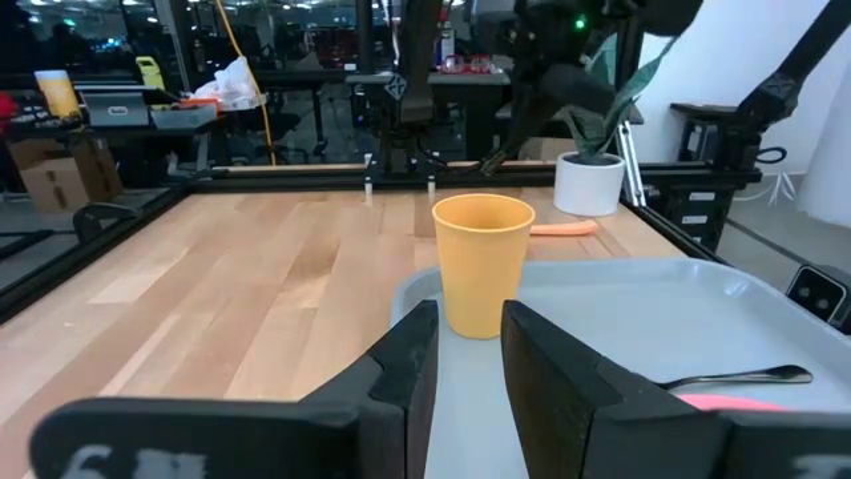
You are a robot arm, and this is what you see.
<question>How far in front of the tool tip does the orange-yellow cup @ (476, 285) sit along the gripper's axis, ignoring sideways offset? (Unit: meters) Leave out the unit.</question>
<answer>0.225</answer>
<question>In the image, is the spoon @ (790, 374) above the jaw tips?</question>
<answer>nope</answer>
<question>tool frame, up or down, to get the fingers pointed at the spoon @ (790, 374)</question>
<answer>down</answer>
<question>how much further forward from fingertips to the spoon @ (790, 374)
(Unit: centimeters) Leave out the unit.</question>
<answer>18.7</answer>
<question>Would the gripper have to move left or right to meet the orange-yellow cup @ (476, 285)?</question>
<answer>right</answer>
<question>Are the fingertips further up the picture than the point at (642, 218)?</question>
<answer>nope</answer>
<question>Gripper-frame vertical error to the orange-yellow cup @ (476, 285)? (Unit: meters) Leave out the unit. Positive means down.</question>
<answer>0.098</answer>
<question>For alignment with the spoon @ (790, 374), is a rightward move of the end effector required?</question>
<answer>yep</answer>
